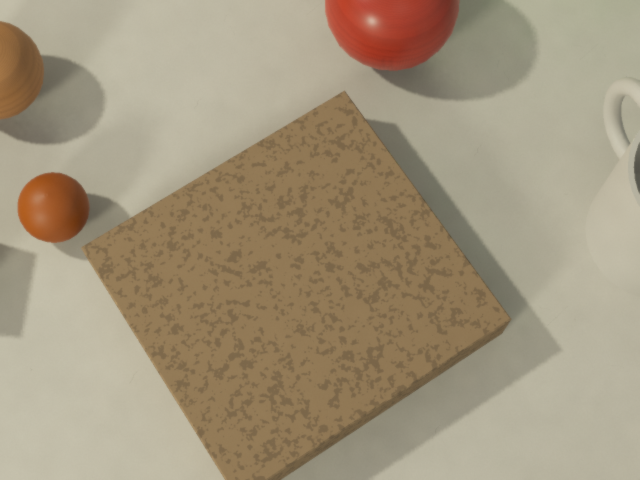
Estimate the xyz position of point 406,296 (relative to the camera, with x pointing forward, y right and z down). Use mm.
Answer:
(625, 47, 30)

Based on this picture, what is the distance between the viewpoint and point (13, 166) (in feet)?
2.243

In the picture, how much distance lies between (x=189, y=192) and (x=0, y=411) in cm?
15.9

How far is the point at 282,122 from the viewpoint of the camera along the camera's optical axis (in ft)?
2.278

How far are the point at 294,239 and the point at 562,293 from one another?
0.158m

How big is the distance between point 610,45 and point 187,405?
33.9 centimetres

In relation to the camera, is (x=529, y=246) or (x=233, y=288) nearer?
(x=233, y=288)

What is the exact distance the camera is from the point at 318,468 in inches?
24.79

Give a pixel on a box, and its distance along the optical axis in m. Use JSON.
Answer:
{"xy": [295, 292], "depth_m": 0.626}

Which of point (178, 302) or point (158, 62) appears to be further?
point (158, 62)

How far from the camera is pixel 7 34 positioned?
65.3 cm

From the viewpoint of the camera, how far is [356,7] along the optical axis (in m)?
0.649

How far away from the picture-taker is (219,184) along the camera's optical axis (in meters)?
0.645

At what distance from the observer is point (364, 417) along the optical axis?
24.02 inches

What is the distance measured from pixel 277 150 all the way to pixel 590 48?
0.210 m

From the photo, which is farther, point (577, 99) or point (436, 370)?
point (577, 99)

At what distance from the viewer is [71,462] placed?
0.629 metres

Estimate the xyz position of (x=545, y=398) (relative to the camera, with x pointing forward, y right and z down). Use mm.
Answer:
(643, 125, 88)
